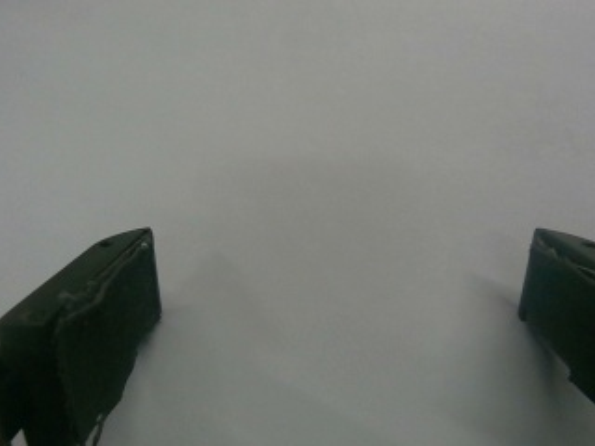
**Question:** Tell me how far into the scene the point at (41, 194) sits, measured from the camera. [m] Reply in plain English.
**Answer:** The range from the camera to the point at (41, 194) is 0.126 meters.

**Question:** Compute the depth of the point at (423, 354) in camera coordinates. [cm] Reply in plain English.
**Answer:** The estimated depth of the point at (423, 354) from the camera is 9.6 centimeters.

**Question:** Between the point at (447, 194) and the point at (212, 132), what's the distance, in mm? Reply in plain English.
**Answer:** The distance separating the point at (447, 194) and the point at (212, 132) is roughly 81 millimeters.

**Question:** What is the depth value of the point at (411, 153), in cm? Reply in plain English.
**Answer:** The point at (411, 153) is at a depth of 13.5 centimeters.

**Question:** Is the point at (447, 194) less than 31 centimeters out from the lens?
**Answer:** Yes

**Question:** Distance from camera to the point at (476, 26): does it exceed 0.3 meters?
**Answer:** No

